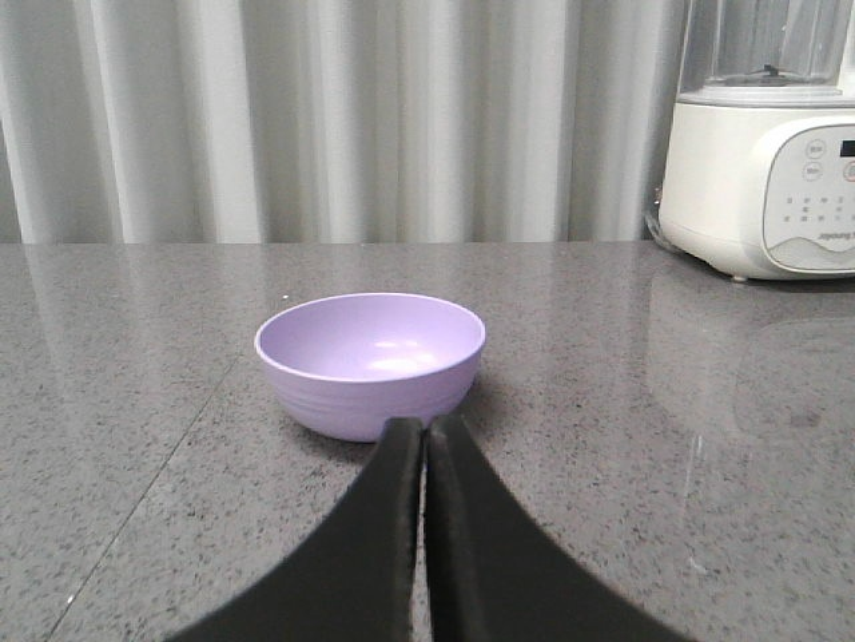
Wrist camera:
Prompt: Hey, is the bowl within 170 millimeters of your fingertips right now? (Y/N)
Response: N

